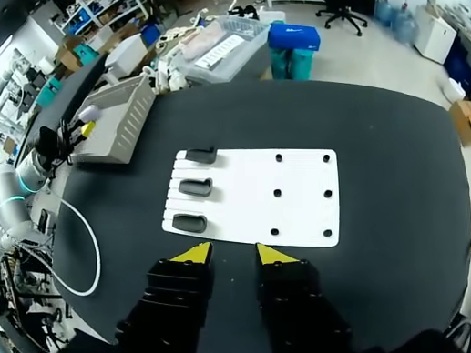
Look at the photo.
- the white board width (centimetres): 16
- the white board camera range (centimetres): 30
